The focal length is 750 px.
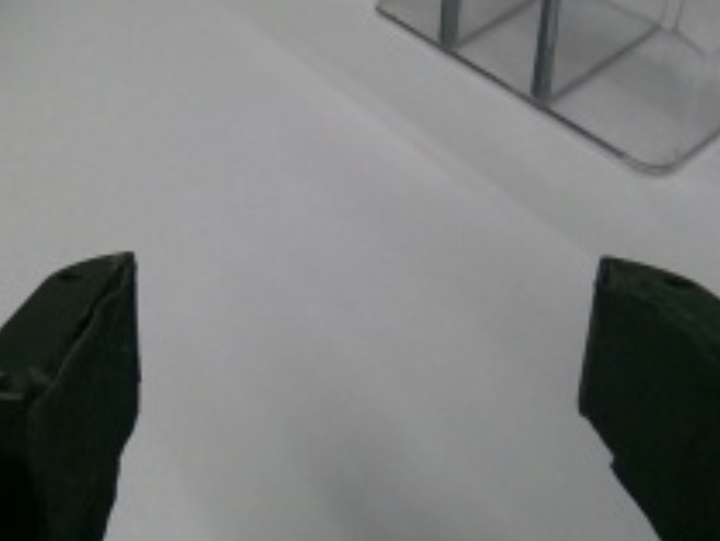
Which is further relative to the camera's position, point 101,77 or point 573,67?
point 101,77

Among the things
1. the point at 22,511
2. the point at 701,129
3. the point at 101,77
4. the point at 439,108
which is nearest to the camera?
the point at 22,511

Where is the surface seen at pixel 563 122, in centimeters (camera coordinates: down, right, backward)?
(-4.5, 6.1, -23.3)

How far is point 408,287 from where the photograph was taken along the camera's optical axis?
20.2cm

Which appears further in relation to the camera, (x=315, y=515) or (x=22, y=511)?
(x=315, y=515)

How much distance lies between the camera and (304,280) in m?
0.21

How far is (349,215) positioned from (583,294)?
68 mm

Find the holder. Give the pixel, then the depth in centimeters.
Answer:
(663, 94), 20.3 centimeters

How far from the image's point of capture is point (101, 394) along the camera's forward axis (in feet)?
0.26

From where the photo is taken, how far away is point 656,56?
19.6cm

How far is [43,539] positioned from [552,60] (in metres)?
0.20

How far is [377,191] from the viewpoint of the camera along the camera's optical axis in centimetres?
22.4

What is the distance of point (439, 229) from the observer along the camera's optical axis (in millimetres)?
213

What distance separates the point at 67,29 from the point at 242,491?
0.22 meters

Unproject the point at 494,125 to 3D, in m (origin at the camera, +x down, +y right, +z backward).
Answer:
(-0.045, 0.041, -0.235)

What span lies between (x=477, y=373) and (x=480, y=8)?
0.378ft

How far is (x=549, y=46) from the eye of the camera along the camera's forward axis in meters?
0.22

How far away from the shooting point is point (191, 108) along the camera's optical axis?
0.847ft
